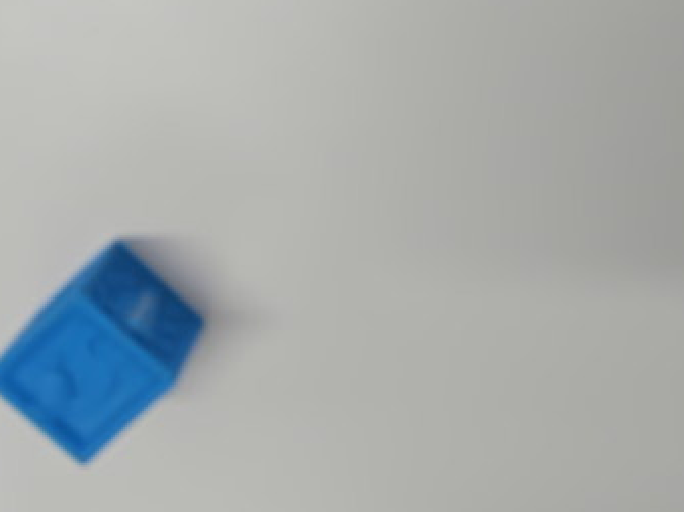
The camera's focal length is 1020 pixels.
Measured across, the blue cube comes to 7.3 centimetres.
